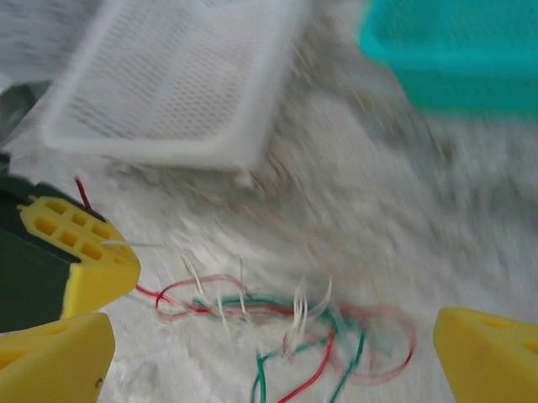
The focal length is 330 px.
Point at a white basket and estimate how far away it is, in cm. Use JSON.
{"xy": [172, 81], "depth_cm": 47.6}
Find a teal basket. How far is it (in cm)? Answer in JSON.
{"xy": [460, 54], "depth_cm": 20.5}
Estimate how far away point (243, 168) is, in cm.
36.2
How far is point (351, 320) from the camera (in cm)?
26.4
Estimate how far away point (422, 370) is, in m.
0.233
